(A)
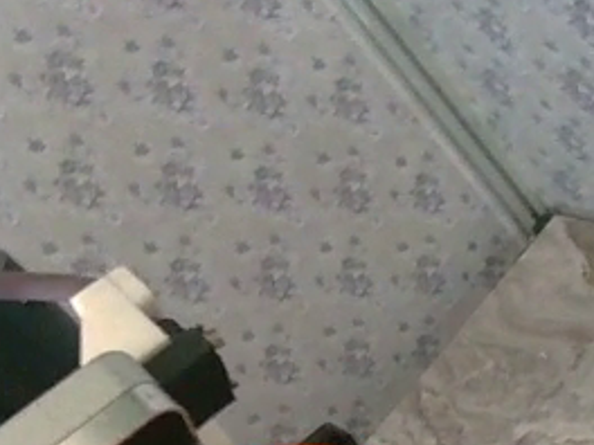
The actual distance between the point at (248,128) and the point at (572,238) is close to 329 millimeters.
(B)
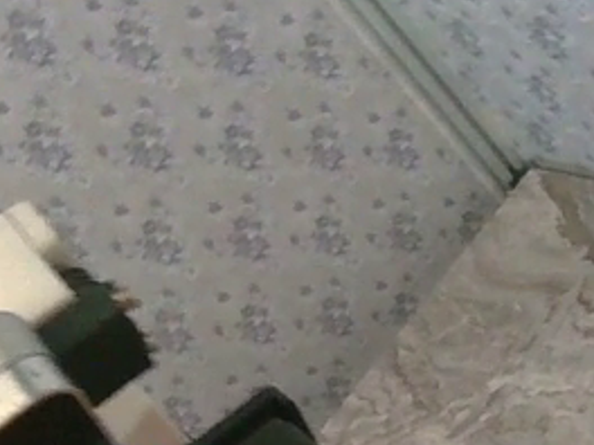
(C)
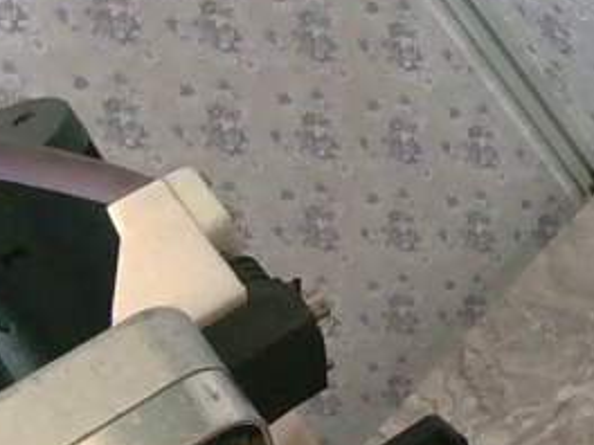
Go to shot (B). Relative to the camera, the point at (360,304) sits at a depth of 922 millimeters.
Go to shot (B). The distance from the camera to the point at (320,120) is 871 millimeters.
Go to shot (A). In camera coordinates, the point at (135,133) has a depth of 791 millimeters.
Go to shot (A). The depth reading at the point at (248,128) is 831 millimeters.
